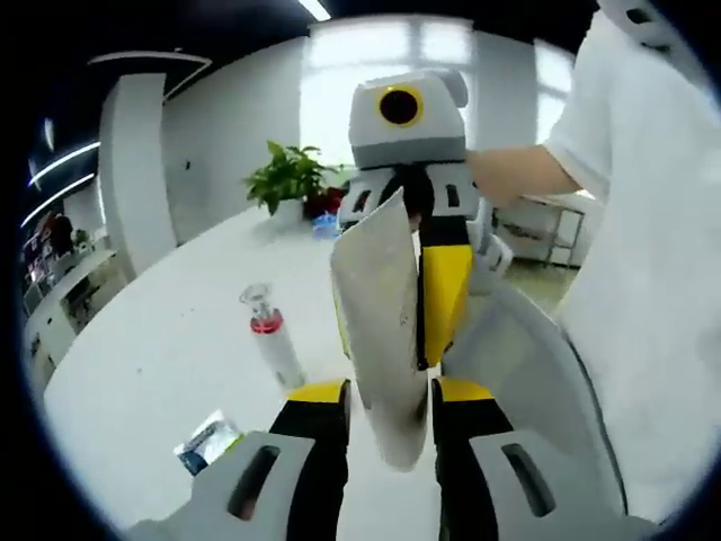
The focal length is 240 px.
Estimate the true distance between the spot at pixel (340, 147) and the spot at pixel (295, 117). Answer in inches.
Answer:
Close to 23 inches.
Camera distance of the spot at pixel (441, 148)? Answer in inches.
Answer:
5 inches, roughly.
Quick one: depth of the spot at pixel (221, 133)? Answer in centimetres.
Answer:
186 centimetres or so.
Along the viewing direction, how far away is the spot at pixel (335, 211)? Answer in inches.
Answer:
Maybe 37 inches.
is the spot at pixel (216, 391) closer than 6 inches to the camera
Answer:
no
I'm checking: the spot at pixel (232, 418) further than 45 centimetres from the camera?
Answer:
no
